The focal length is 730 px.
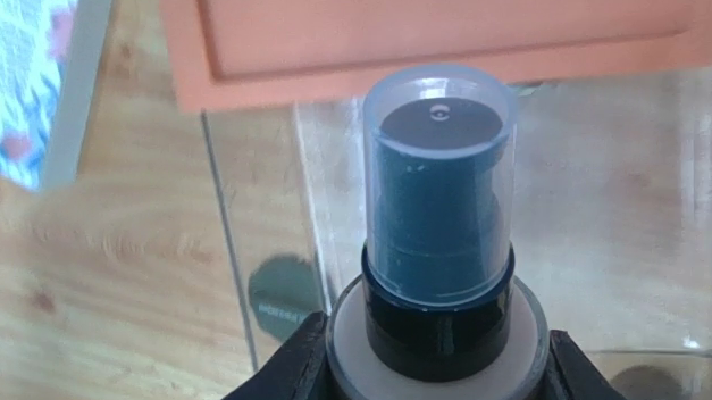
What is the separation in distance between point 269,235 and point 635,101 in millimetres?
205

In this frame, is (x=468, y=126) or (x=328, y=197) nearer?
(x=468, y=126)

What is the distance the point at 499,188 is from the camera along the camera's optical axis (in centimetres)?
9.4

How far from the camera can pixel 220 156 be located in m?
0.410

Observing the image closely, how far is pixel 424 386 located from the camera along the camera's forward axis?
0.111 metres

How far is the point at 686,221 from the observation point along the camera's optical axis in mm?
321

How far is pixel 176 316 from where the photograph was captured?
0.450m

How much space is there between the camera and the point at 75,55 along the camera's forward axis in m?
0.405

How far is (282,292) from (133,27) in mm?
160

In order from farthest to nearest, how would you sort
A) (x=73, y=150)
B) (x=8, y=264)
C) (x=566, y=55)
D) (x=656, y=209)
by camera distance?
(x=8, y=264) → (x=73, y=150) → (x=656, y=209) → (x=566, y=55)

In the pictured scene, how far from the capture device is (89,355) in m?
0.486

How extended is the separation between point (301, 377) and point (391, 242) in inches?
1.03

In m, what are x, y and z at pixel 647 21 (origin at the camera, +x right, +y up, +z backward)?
(0.073, 0.044, -0.177)

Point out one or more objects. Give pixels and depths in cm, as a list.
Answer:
- beige dark-capped tube (438, 297): 10.1 cm

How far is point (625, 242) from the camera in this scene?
33.5cm

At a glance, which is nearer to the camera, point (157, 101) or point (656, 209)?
point (656, 209)

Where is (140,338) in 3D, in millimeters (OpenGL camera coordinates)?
(-131, -86, -467)

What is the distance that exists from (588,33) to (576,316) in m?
0.203
